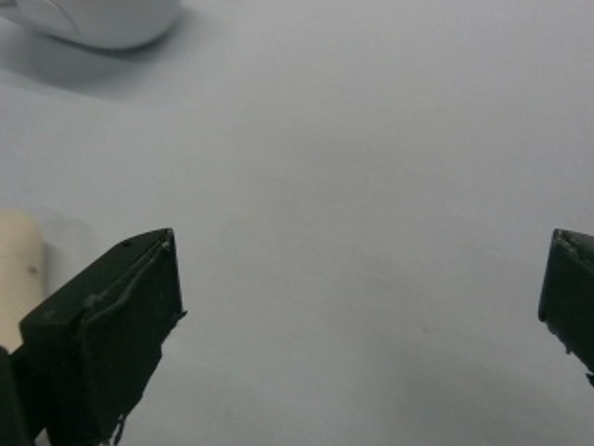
Estimate the camera's range to pixel x=21, y=162.
(a) 0.37 m
(b) 0.12 m
(c) 0.21 m
=> (c)
Estimate the camera's range to pixel x=353, y=313.
(a) 0.04 m
(b) 0.16 m
(c) 0.08 m
=> (b)
Estimate the camera's range to pixel x=396, y=112.
(a) 0.21 m
(b) 0.30 m
=> (a)
Estimate the camera's range to pixel x=383, y=220.
(a) 0.18 m
(b) 0.40 m
(c) 0.61 m
(d) 0.27 m
=> (a)
